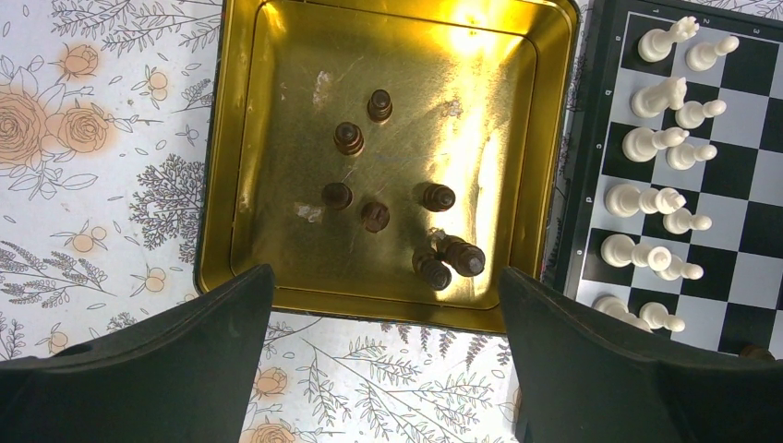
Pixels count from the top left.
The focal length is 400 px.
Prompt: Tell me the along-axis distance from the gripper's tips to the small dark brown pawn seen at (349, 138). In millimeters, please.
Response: Looks like 83 mm.

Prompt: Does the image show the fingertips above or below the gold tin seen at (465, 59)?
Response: In the image, the fingertips are below the gold tin seen at (465, 59).

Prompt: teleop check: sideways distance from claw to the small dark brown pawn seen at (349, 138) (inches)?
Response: Just about 0.8 in left.

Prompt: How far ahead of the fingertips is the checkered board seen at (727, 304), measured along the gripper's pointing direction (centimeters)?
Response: About 3.7 cm, forward only.

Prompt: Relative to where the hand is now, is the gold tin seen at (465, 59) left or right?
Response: Right.

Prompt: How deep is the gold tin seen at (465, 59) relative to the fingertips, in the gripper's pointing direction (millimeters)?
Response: I'd say 145 mm.

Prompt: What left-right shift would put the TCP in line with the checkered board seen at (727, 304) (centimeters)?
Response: About 20.7 cm right, I think.

